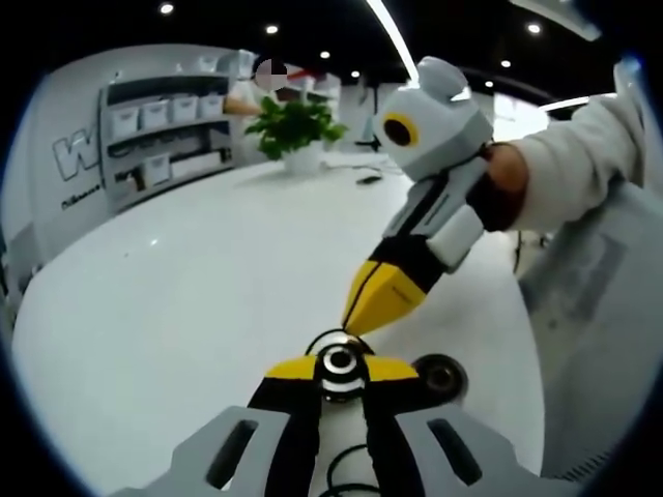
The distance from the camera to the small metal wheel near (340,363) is 12 cm.
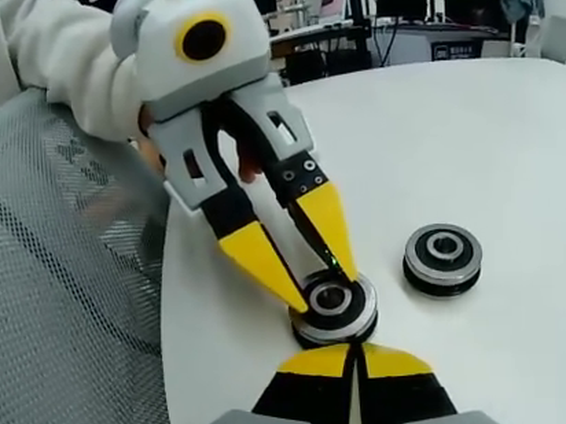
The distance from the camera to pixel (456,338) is 11 cm.
